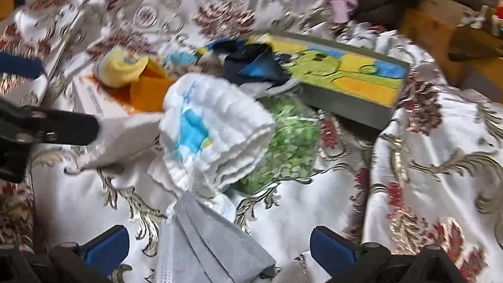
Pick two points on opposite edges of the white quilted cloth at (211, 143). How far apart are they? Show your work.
Actual span ≈ 8.6 cm
Opposite edges: (160, 119), (257, 164)
Span in pixels = √((257 − 160)² + (164 − 119)²) = 107 px
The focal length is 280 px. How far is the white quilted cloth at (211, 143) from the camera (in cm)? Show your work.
Depth = focal length × actual span ÷ span in pixels = 280 × 8.6 ÷ 107 = 22.5 cm
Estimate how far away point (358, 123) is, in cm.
35.7
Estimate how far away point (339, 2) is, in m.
0.687
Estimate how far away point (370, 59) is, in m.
0.481
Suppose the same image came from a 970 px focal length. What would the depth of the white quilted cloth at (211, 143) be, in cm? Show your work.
Depth = focal length × actual span ÷ span in pixels = 970 × 8.6 ÷ 107 = 78.0 cm
